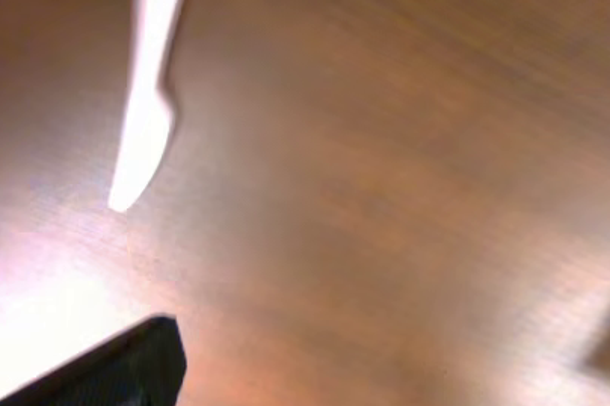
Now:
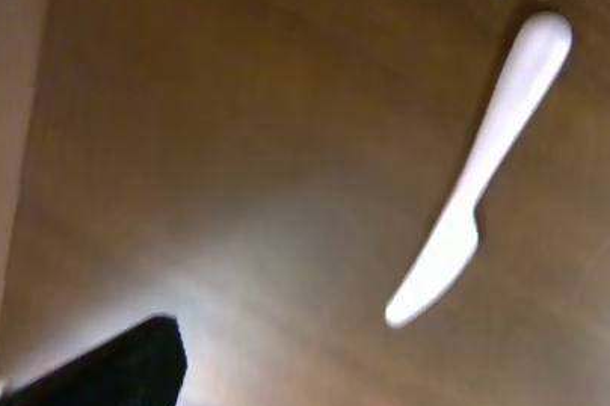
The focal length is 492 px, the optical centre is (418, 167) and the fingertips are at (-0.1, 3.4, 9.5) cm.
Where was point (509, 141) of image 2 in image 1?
[170, 13]
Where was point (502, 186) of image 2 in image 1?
[180, 58]
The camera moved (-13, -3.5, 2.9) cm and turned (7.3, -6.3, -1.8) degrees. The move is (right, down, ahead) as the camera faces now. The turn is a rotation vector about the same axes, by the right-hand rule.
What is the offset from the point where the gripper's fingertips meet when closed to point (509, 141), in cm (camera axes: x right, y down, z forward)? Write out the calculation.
In image 1: (170, 13)
Lens distortion: small
Without the rotation = (170, 13) rotated by (-7.3, 6.3, 1.8) degrees = (244, 79)
Parallax in x = 244 - 509 = -265 px
Pixels from centre = 244 - 418 = -174 px
Depth = (focal length * move right - pixels from centre * move ahead) / parallax = (492 * (-13) - (-174) * 2.9) / (-265) = (-6396 - (-504.6)) / (-265) = -5891.4 / (-265) = 22.2 cm
Right of the camera = (x - centre x) * depth / focal length = (509 - 418) * 22.2 / 492 = 4.1 cm
Down from the camera = (y - centre y) * depth / focal length = (141 - 167) * 22.2 / 492 = -1.2 cm
Offset = (right, down, depth) - fingertips = (4.1, -1.2, 22.2) - (-0.1, 3.4, 9.5) = (4.2, -4.6, 12.7) cm
Would the fingertips close on that exact spot? no
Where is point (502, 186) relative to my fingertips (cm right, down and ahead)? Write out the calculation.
In image 1: (180, 58)
Lens distortion: small
Without the rotation = (180, 58) rotated by (-7.3, 6.3, 1.8) degrees = (250, 120)
Parallax in x = 250 - 502 = -252 px
Pixels from centre = 250 - 418 = -168 px
Depth = (focal length * move right - pixels from centre * move ahead) / parallax = (492 * (-13) - (-168) * 2.9) / (-252) = (-6396 - (-487.2)) / (-252) = -5908.8 / (-252) = 23.4 cm
Right of the camera = (x - centre x) * depth / focal length = (502 - 418) * 23.4 / 492 = 4.0 cm
Down from the camera = (y - centre y) * depth / focal length = (186 - 167) * 23.4 / 492 = 0.9 cm
Offset = (right, down, depth) - fingertips = (4.0, 0.9, 23.4) - (-0.1, 3.4, 9.5) = (4.1, -2.5, 13.9) cm
Would the fingertips close on that exact spot? no
